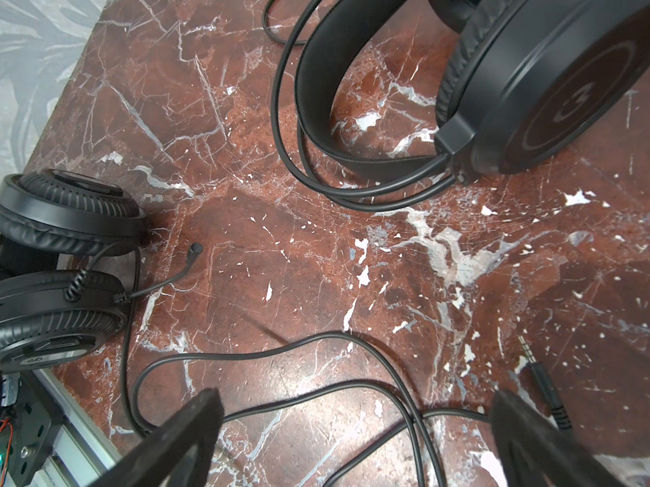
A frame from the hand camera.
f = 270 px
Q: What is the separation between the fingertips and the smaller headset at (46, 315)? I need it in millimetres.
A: About 257 millimetres straight-line.
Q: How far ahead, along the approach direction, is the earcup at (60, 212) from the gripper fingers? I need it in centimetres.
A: 14.3 centimetres.
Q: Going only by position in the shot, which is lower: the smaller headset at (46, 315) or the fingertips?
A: The fingertips are lower in the shot.
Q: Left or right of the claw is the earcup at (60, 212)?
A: Left, as far as I can tell.
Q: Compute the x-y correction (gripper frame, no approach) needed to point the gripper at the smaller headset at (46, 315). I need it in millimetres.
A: You'd move 229 millimetres left and 50 millimetres down.
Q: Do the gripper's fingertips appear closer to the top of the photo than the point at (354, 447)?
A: Yes.
